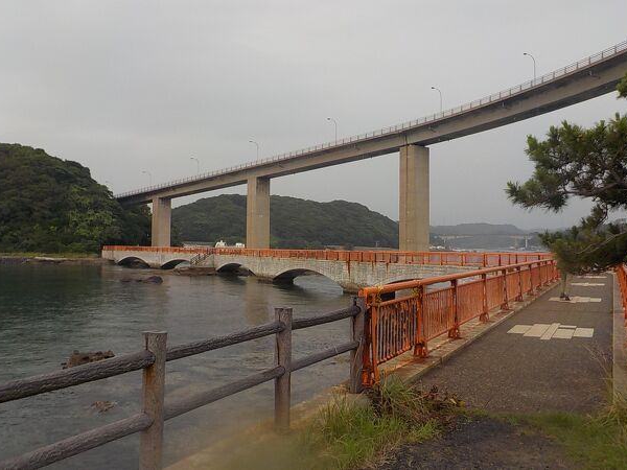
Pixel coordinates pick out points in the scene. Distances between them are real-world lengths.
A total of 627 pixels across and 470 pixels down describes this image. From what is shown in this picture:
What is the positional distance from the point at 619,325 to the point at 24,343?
1712cm

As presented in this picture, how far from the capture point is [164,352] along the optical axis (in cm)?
351

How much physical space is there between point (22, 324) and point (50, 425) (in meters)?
13.1

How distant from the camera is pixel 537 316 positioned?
12.1 meters

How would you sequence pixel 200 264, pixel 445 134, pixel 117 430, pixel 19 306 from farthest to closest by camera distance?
pixel 200 264
pixel 445 134
pixel 19 306
pixel 117 430

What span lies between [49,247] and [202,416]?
77056mm

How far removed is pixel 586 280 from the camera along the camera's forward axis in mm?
24449

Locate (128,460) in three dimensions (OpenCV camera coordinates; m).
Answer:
(-2.76, 3.35, 7.28)

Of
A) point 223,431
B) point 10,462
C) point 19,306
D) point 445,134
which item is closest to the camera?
point 10,462

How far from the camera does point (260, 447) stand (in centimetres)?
431

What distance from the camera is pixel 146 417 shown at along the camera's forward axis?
11.2 ft

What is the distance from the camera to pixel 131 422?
130 inches

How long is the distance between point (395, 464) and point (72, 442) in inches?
95.2

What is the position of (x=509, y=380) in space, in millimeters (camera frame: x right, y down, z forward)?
(2552, 1900, 6405)

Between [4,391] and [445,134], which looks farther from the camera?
[445,134]

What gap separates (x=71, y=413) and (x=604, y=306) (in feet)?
45.8

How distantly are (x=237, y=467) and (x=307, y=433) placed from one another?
2.39 ft

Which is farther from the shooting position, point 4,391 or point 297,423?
point 297,423

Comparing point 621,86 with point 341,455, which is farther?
point 621,86

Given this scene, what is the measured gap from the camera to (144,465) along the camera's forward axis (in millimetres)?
3479

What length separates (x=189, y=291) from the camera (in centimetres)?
3527

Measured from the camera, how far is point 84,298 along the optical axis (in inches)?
1158

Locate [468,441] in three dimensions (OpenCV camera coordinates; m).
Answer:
(1.39, 1.85, 4.39)
